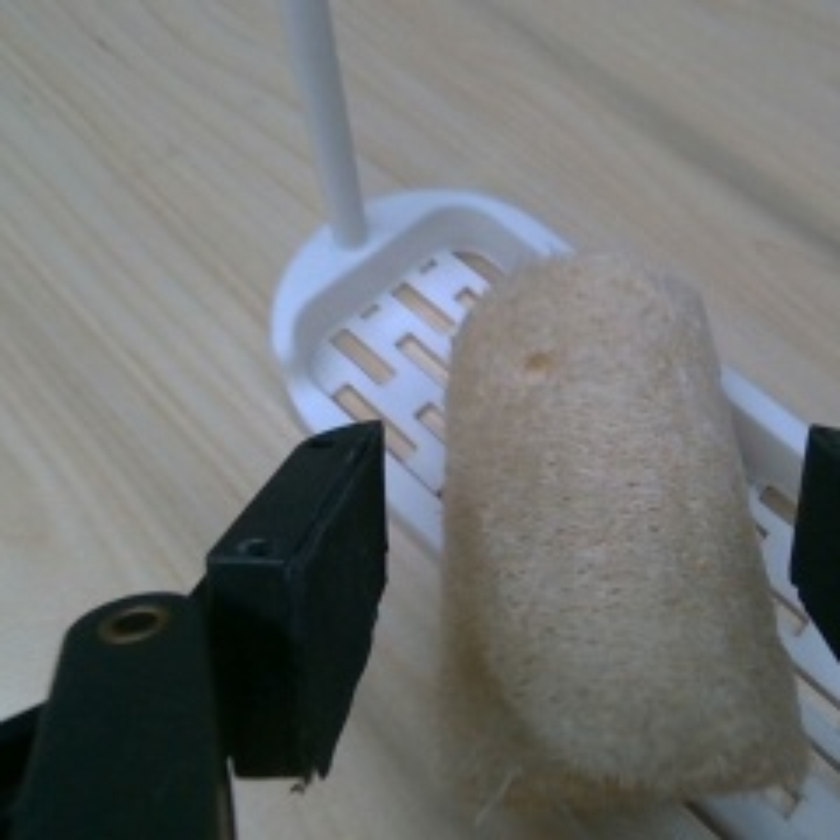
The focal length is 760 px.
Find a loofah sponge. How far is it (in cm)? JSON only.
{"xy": [617, 687], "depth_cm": 8.7}
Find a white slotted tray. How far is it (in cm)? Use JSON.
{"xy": [376, 299], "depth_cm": 17.2}
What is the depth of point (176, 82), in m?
0.203
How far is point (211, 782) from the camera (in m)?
0.048
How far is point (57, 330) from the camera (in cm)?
16.6
